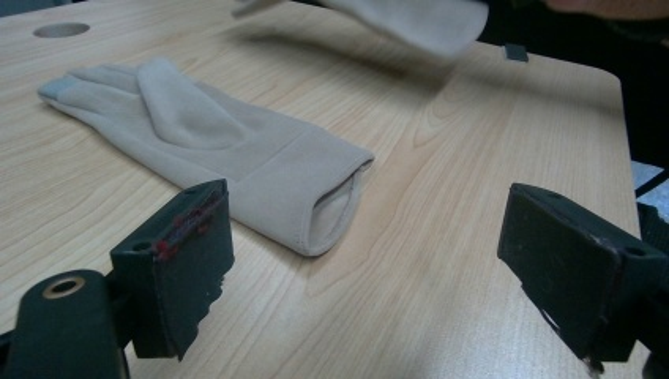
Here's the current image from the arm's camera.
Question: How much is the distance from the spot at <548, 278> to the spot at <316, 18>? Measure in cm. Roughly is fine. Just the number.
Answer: 43

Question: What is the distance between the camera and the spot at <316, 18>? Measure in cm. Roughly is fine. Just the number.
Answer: 43

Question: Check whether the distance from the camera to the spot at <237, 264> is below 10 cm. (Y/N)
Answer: N.

